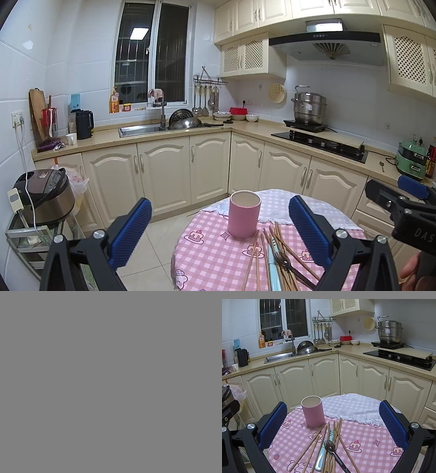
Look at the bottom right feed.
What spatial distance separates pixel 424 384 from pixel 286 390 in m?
1.424

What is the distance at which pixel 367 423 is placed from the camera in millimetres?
434

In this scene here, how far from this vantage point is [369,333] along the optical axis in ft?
5.129

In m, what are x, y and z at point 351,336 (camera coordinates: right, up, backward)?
(0.404, 0.880, -1.890)

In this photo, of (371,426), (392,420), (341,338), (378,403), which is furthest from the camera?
(341,338)

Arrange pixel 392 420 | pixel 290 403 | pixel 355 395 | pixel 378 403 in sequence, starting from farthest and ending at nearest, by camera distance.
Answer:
1. pixel 290 403
2. pixel 355 395
3. pixel 378 403
4. pixel 392 420

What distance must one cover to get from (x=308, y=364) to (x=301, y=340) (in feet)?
2.213

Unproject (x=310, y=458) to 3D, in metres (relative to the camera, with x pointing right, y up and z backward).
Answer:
(-0.063, -0.241, -0.319)

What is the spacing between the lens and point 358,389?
1364 mm

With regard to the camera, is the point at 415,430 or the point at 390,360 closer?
the point at 415,430

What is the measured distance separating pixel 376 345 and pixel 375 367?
260 millimetres

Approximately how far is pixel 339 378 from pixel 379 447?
1.399m

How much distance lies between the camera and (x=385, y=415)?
0.100 metres

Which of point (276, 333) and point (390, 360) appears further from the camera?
point (276, 333)

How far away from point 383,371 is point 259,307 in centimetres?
197.1

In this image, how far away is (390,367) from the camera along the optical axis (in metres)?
0.858

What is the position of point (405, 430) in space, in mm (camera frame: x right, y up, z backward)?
(54, -35, -65)

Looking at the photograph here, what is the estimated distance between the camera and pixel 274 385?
125.7 centimetres

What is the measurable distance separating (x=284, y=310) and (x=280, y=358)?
0.847m

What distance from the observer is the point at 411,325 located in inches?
37.06

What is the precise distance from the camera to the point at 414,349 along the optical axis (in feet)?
3.056

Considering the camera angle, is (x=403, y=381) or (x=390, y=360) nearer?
(x=403, y=381)

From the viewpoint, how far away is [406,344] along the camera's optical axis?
43.62 inches
